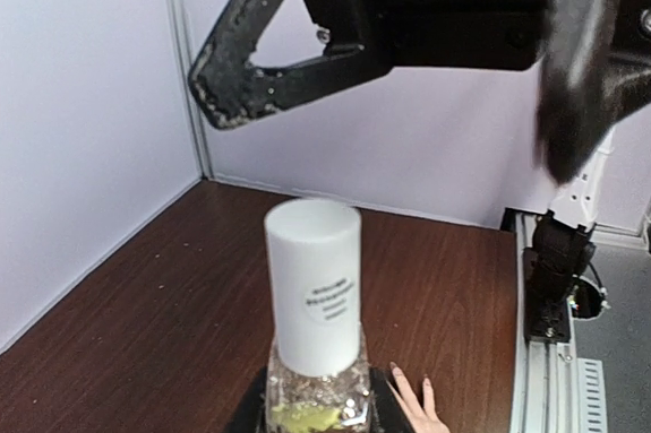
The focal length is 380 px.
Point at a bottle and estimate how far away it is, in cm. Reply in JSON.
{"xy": [318, 397], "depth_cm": 6.5}
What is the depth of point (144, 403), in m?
0.39
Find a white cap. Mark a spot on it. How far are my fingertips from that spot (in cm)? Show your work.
Where the fingertips would meet: pixel (318, 384), depth ≈ 9.3 cm
White cap: pixel (313, 233), depth ≈ 6.0 cm
Forward = object depth − fingertip depth = 6.0 − 9.3 = -3.3 cm
Right of the fingertips ≈ -0.1 cm
Down from the fingertips ≈ -4.6 cm
Distance = √(forward² + right² + down²) = √((-3.3)² + (-0.1)² + (-4.6)²) = 5.7 cm
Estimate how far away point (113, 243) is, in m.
0.69
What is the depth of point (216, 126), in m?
0.08
